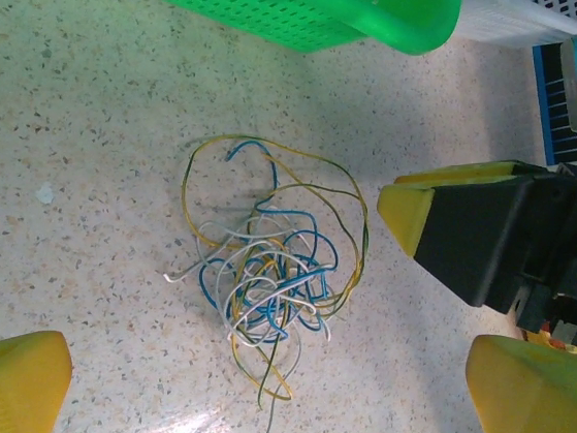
Query: My fingers need to get to the green basket near column 351, row 7. Left or right, up or down, forward or back, by how much each? Answer in a sentence.
Result: The displacement from the fingertips to the green basket near column 351, row 7 in the end-effector frame is 3.9 centimeters right, 7.1 centimeters up and 14.4 centimeters forward.
Query: left or right of the jaws: the white basket near column 519, row 2
Answer in a sentence.
Result: To reach the white basket near column 519, row 2, the hand has to go right.
Query: Tool tip moves 11 centimeters along its heading. Still short of the white basket near column 519, row 2 afterwards? Reply YES or NO.
Result: YES.
